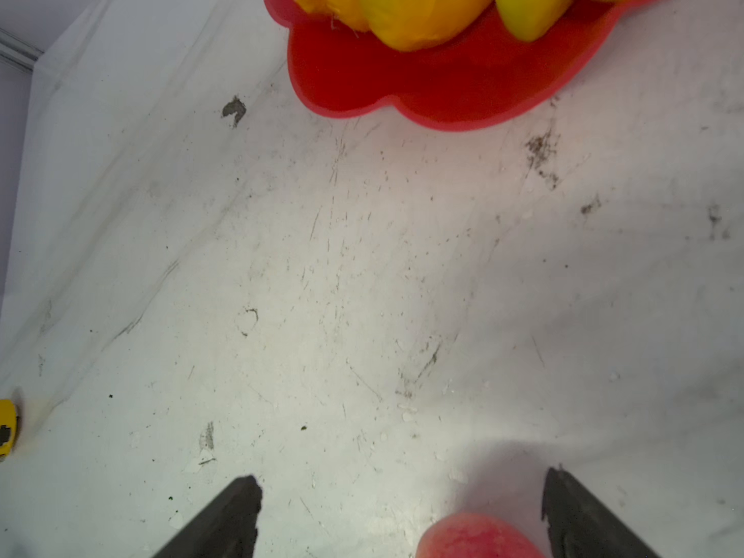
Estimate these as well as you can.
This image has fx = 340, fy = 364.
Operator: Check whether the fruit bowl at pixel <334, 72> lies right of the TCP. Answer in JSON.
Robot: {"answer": false}
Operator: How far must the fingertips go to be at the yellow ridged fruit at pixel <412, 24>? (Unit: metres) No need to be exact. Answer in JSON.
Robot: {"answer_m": 0.18}
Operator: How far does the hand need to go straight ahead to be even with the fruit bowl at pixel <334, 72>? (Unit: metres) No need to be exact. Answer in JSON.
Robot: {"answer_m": 0.15}
